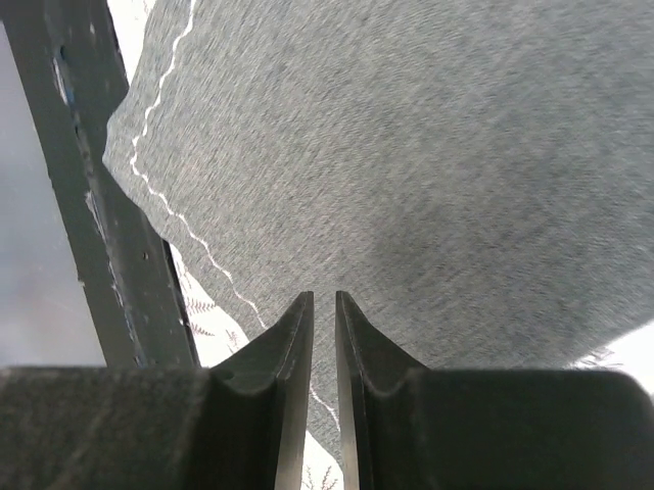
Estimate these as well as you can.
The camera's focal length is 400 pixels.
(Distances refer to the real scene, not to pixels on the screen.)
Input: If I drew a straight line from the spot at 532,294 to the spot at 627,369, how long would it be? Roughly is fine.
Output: I'd say 4 cm.
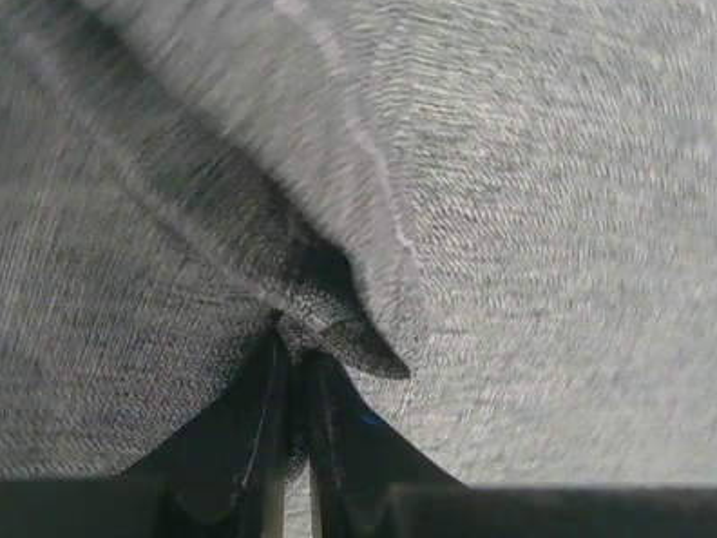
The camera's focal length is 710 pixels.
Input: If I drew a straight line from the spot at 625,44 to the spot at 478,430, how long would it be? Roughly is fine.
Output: I'd say 10 cm.
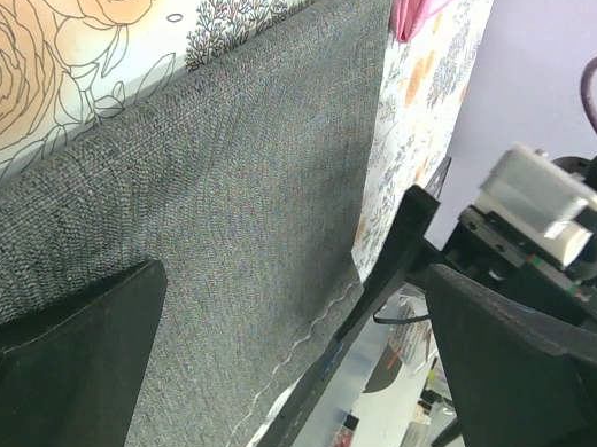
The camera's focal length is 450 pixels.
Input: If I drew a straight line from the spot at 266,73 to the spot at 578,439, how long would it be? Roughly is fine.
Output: I'd say 14 cm.
